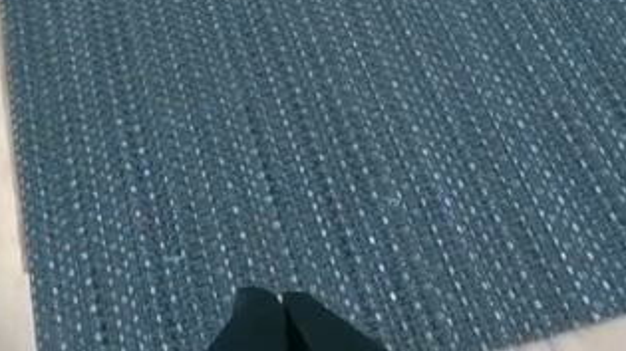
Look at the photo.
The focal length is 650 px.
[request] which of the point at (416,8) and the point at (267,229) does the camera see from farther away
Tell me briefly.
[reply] The point at (416,8) is the farther one.
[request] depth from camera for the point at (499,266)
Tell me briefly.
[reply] I'd estimate 8.5 inches.
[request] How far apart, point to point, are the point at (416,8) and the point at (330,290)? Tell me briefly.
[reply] ~4.8 inches
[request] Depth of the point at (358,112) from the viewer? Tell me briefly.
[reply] 9.7 inches or so.
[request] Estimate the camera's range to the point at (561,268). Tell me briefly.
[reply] Depth: 8.5 inches.
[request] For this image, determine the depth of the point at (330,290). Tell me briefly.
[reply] The point at (330,290) sits about 8.5 inches away.
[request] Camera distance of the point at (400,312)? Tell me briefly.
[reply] I'd say 8.3 inches.
